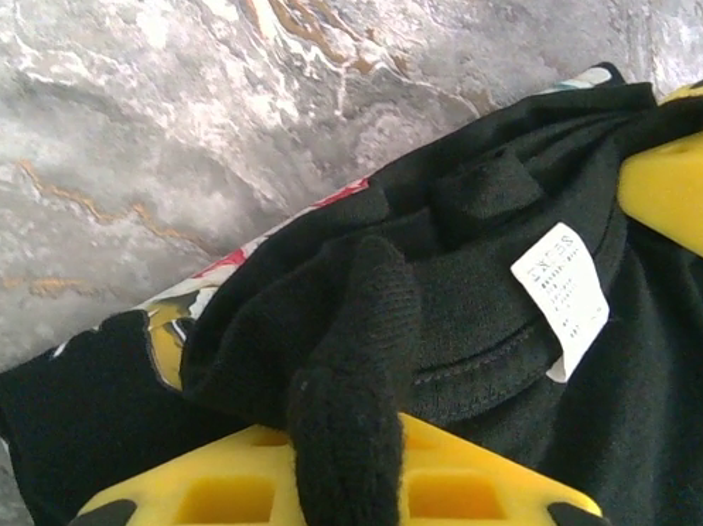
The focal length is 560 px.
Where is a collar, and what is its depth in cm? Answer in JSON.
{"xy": [495, 358], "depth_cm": 10.4}
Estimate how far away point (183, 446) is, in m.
0.084
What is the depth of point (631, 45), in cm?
26.8
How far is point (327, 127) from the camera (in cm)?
14.3
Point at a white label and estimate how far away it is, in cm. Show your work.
Pixel: (562, 299)
Edges: (543, 238), (582, 355)
Size in the image = √((582 − 543)² + (355 − 238)²) = 123 px
True size ≈ 2.5 cm
Distance from the camera = focal length × true size ÷ size in the image = 560 × 2.5 ÷ 123 = 11.4 cm
